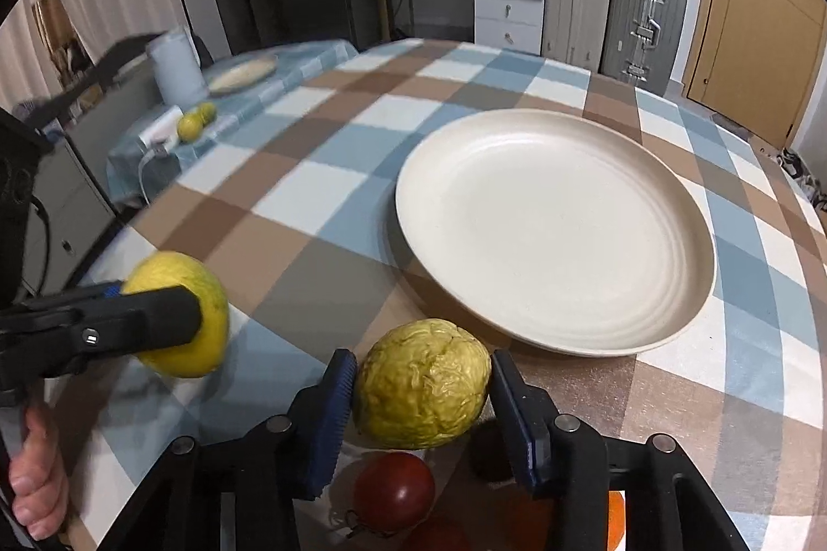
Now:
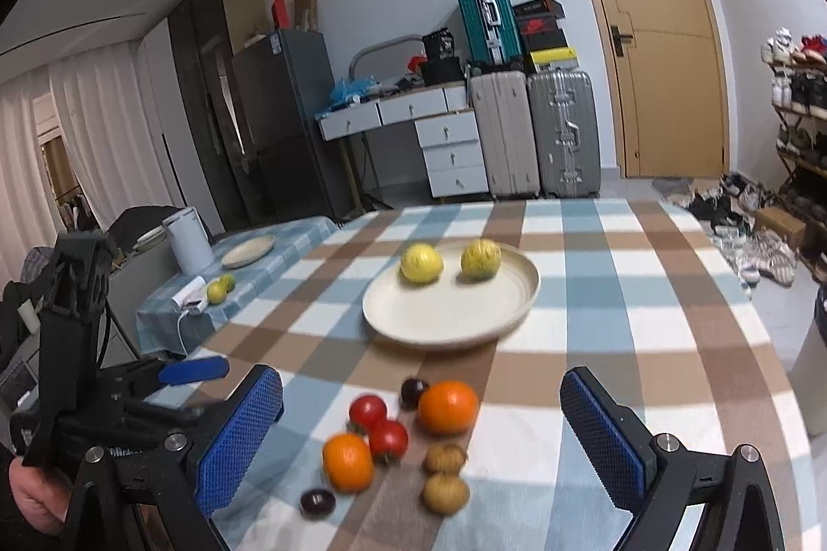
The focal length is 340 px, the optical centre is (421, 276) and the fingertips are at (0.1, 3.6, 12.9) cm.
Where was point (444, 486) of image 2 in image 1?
out of view
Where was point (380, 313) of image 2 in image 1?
[427, 216]
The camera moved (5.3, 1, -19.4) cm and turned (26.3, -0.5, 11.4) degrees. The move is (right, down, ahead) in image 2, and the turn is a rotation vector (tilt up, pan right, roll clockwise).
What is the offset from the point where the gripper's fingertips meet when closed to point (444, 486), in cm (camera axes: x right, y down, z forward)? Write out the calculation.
In image 1: out of view, so can't triangulate
Depth by eye ≈ 17.7 cm
Right of the camera ≈ 1.4 cm
Down from the camera ≈ 12.8 cm
From the fingertips = (right, down, depth) − fingertips = (1.4, 12.8, 17.7) − (0.1, 3.6, 12.9) = (1.3, 9.2, 4.8) cm
Between the fingers? no
